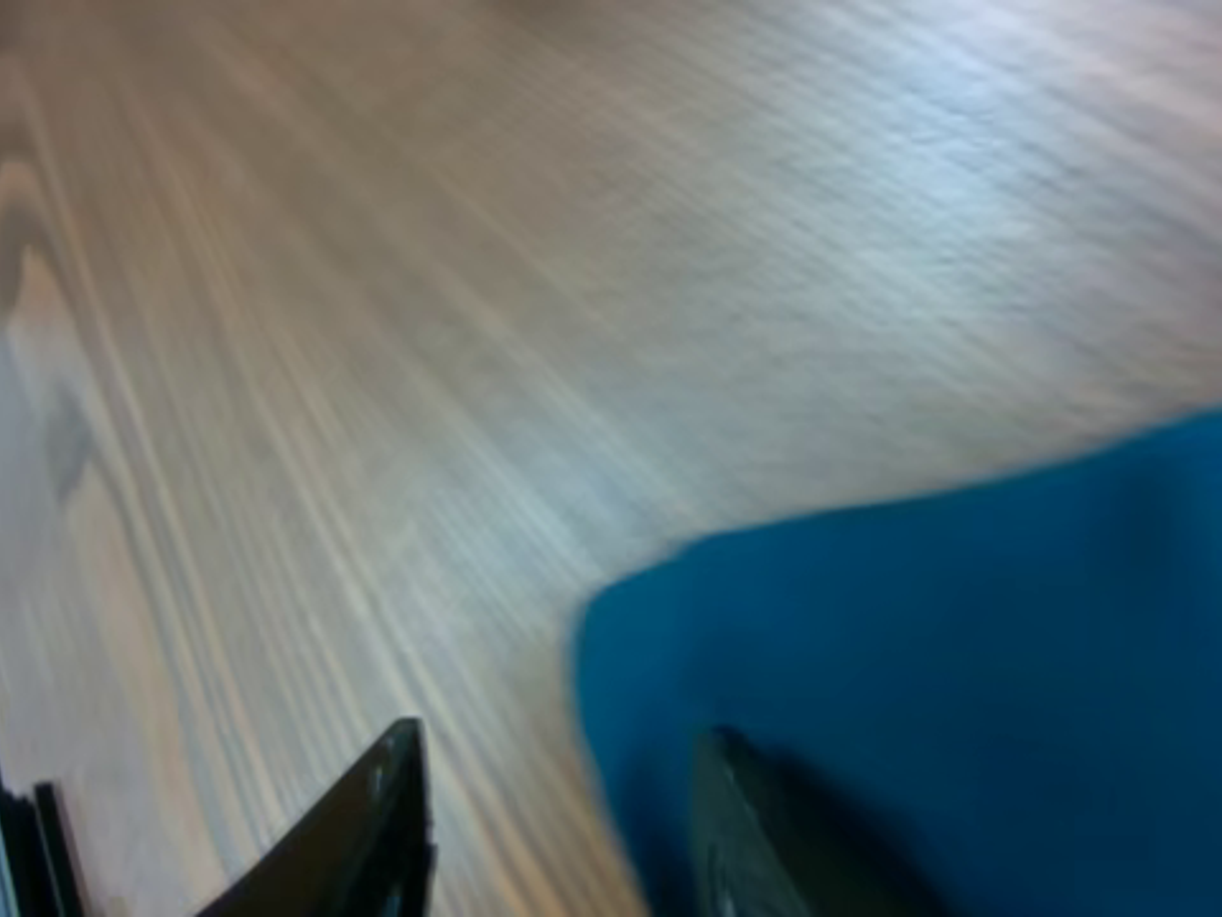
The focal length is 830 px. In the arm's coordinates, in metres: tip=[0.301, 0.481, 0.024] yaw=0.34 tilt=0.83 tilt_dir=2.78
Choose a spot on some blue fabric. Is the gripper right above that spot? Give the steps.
Blue fabric: pixel (1045, 666)
Spot straight below the gripper: (702, 715)
Gap right in the picture ≈ 0.044 m
Gap up in the picture ≈ 0.012 m
Picture right, in the arm's axes = (cos(yaw), sin(yaw)) = (cos(0.34), sin(0.34)) = (0.943, 0.333)
Picture up, in the arm's axes = (-sin(yaw), cos(yaw)) = (-0.333, 0.943)
Move = gap right × picture right + gap up × picture up = 0.044 × (0.943, 0.333) + 0.012 × (-0.333, 0.943) = (0.037, 0.026) m
Goal = tip + move = (0.301, 0.481) + (0.037, 0.026) = (0.338, 0.507) m
Length of the move = √(0.037² + 0.026²) = 0.045 m
Lined up (within 0.02 m)? 0.045 ≥ 0.02, so no
